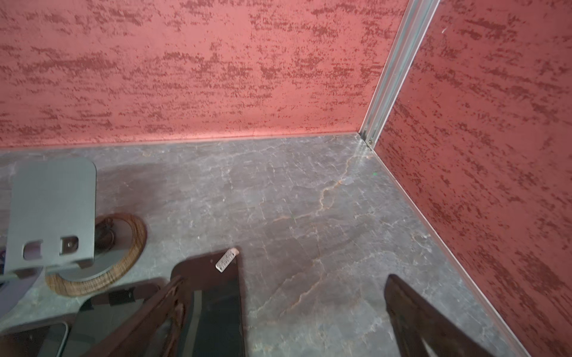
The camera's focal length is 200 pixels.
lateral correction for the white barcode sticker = left
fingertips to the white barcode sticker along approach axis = 11 cm
